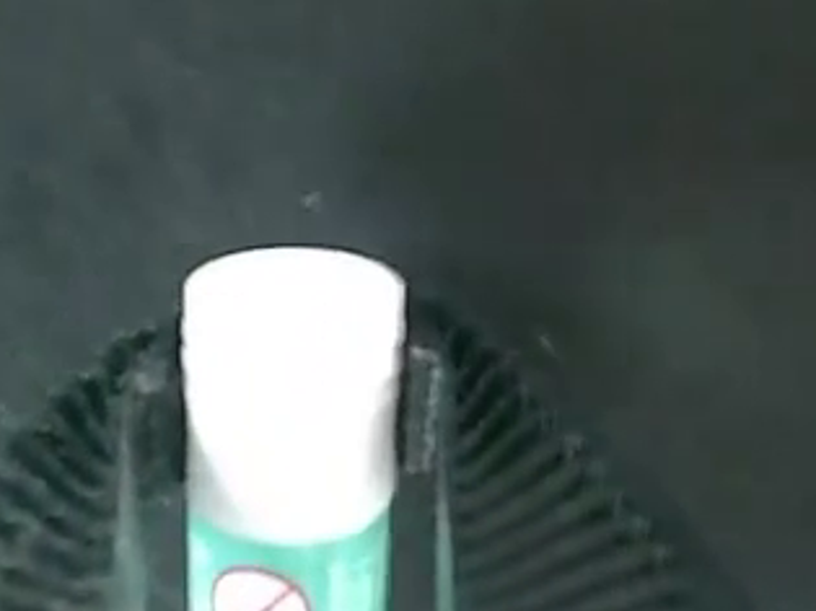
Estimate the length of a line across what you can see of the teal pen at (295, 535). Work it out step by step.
True size ~ 2.1 cm
Edge pixels: (190, 535), (389, 535)
Apparent size = 389 - 190 = 199 px
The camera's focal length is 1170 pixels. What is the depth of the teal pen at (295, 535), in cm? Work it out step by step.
Depth = focal length * true size / apparent size = 1170 * 2.1 / 199 = 12.3 cm
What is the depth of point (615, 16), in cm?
14.2
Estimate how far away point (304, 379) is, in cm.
11.7
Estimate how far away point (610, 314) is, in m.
0.157
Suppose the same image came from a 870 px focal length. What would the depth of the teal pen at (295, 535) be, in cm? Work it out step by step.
Depth = focal length * true size / apparent size = 870 * 2.1 / 199 = 9.2 cm
